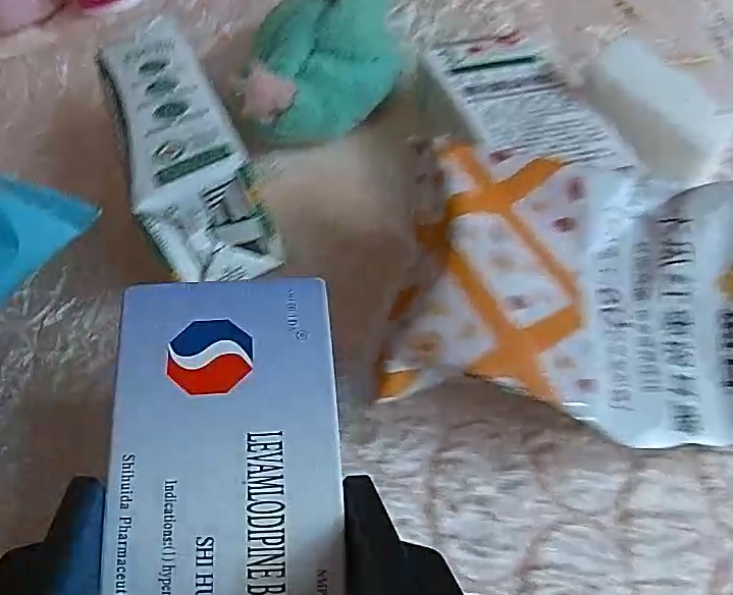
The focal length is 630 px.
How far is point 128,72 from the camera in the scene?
20.8 centimetres

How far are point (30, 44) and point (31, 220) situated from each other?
11.24 inches

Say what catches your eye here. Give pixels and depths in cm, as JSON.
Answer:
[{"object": "cartons", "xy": [194, 164], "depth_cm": 16.9}, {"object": "silver tablet box", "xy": [229, 531], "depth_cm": 10.0}]

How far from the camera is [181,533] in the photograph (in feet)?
0.323

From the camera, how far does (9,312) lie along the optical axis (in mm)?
208

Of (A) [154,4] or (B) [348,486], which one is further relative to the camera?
(A) [154,4]

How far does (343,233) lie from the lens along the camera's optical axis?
0.218 meters

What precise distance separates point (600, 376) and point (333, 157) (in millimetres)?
138

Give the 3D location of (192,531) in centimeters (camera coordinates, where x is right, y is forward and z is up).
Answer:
(-2.9, 9.9, -4.0)

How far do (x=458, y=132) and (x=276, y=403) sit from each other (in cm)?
13.6

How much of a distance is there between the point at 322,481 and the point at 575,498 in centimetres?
8.3

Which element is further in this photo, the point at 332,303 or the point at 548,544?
the point at 332,303

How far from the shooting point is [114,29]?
34.5 centimetres

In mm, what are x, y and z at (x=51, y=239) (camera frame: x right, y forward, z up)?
(-84, 154, 17)

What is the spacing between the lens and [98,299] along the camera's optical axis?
20.8 centimetres

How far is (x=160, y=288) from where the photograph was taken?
12.7 centimetres

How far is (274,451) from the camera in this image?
0.356 feet

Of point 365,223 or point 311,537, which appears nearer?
point 311,537
